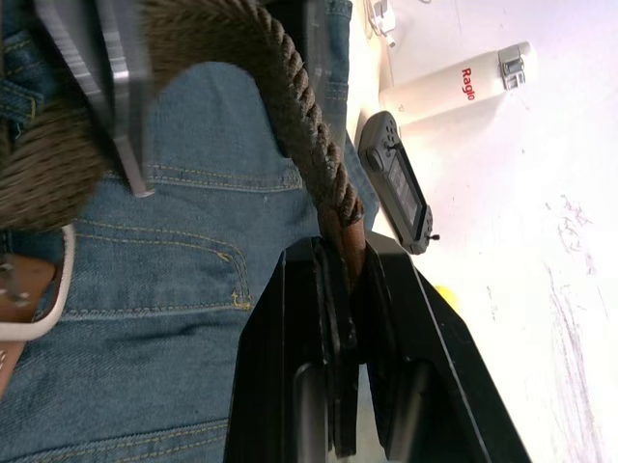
Say the depth of the spot at (x=142, y=337). Tell me briefly.
Looks like 0.201 metres.
Figure out whether the spot at (x=16, y=315) or the spot at (x=187, y=186) is nearer the camera. Tell me briefly.
The spot at (x=16, y=315), it seems.
dist the spot at (x=549, y=304) to the spot at (x=483, y=196)? Tell me briefly.
Estimated: 0.189 metres.
What distance separates the spot at (x=483, y=196) from the camera? Tell me briefly.
About 0.615 metres.
Please determine how far apart the spot at (x=142, y=337) and the spot at (x=521, y=349) are. Answer in a sentence.
My estimate is 0.554 metres.
Looking at this photo, what's the depth of the spot at (x=596, y=97)? Tell me briefly.
About 0.547 metres from the camera.
